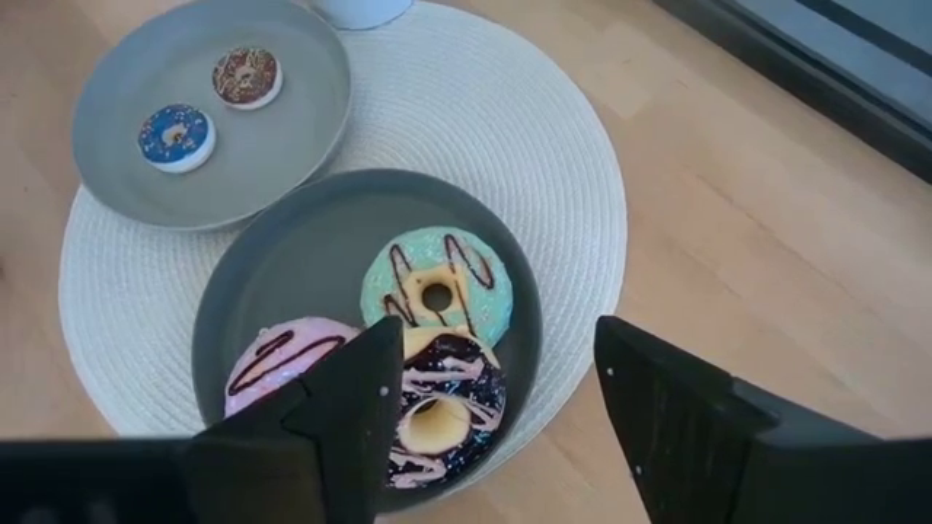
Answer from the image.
I need to move sideways to line up with the dark plate at (284, 284), and the move is 12.2 cm left.
The gripper's remaining advance to be level with the dark plate at (284, 284) is 17.2 cm.
